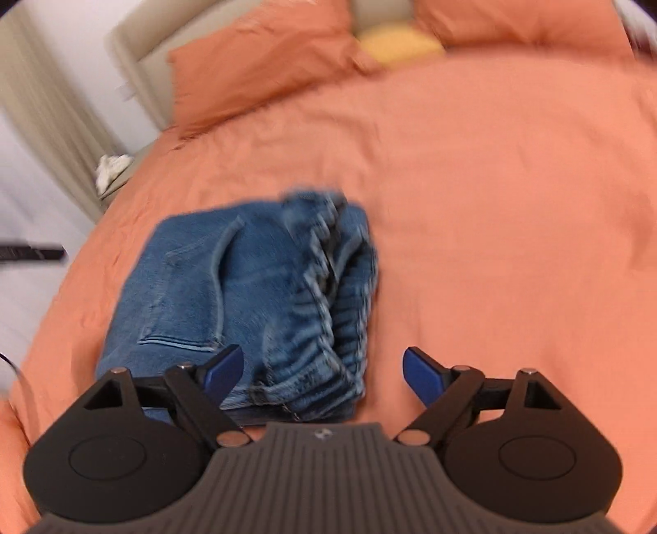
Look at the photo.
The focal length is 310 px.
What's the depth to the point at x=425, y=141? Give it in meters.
0.377
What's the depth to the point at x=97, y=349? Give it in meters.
0.375
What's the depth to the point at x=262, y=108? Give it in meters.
0.726
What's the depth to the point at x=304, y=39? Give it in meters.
0.587
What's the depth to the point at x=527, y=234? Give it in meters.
0.239
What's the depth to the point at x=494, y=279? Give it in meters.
0.230
